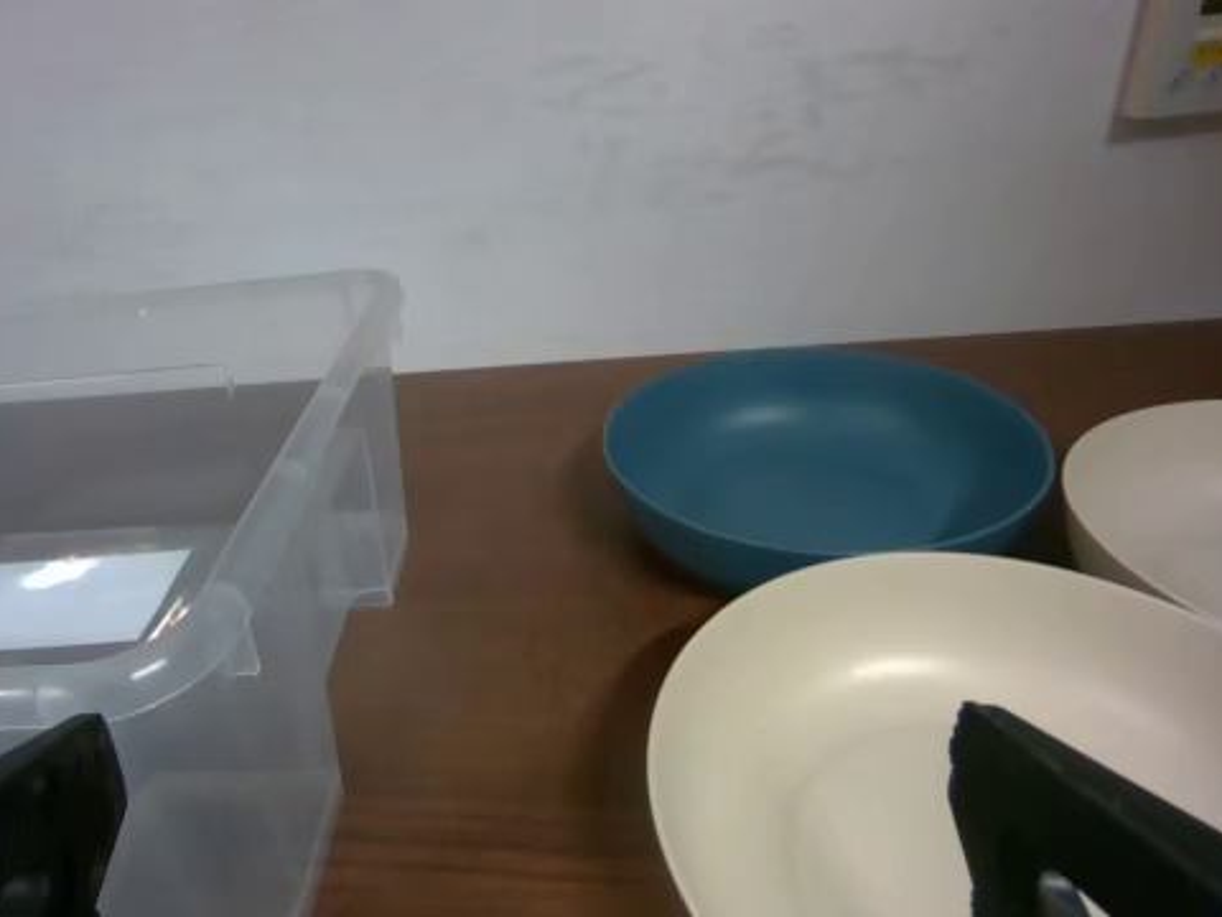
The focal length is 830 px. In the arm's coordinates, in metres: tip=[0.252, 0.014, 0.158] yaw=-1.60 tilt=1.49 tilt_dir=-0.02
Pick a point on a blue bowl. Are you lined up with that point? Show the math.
Blue bowl: pixel (826, 472)
Where the gripper would land, going straight down: below the image
Error right in the image: about 0.153 m
Error up in the image: about 0.328 m
Image right, in the arm's axes = (cos(yaw), sin(yaw)) = (cos(-1.60), sin(-1.60)) = (-0.029, -1.000)
Image up, in the arm's axes = (-sin(yaw), cos(yaw)) = (1.000, -0.029)
Move = error right * image right + error up * image up = 0.153 * (-0.029, -1.000) + 0.328 * (1.000, -0.029) = (0.324, -0.163) m
New position = tip + move = (0.252, 0.014) + (0.324, -0.163) = (0.576, -0.149) m
Distance to move = sqrt(0.324^2 + (-0.163)^2) = 0.363 m
Lined up (within 0.02 m)? 0.363 >= 0.02, so no
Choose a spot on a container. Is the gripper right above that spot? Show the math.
Container: pixel (64, 551)
Where the gripper would land, going straight down: below the image
Error right in the image: about -0.268 m
Error up in the image: about 0.305 m
Image right, in the arm's axes = (cos(yaw), sin(yaw)) = (cos(-1.60), sin(-1.60)) = (-0.029, -1.000)
Image up, in the arm's axes = (-sin(yaw), cos(yaw)) = (1.000, -0.029)
Move = error right * image right + error up * image up = -0.268 * (-0.029, -1.000) + 0.305 * (1.000, -0.029) = (0.313, 0.259) m
New position = tip + move = (0.252, 0.014) + (0.313, 0.259) = (0.565, 0.273) m
Distance to move = sqrt(0.313^2 + 0.259^2) = 0.406 m
Lined up (within 0.02 m)? 0.406 >= 0.02, so no
